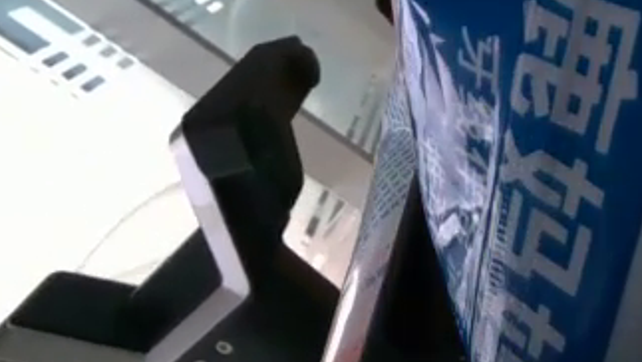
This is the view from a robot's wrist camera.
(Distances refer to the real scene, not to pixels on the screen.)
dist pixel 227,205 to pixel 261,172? Around 22 mm.
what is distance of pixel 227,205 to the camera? Its depth is about 265 mm.
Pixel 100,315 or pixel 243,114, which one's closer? pixel 243,114
